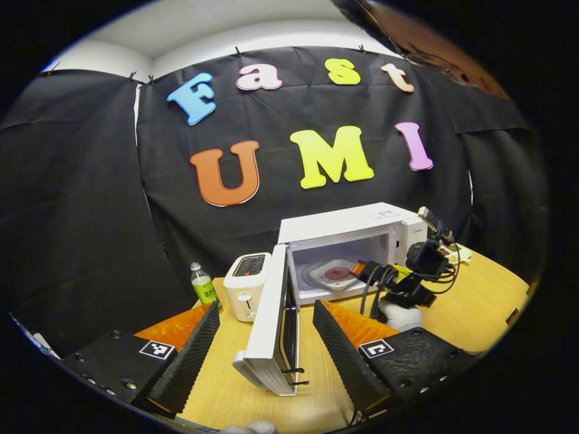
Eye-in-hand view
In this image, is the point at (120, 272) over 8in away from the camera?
yes

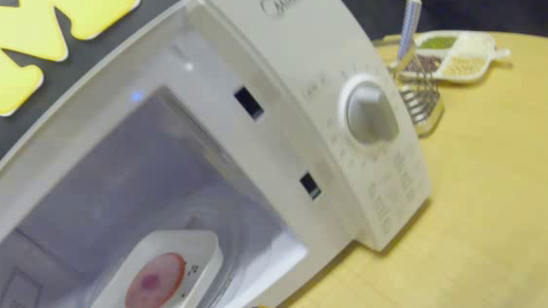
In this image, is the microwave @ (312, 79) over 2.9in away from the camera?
yes

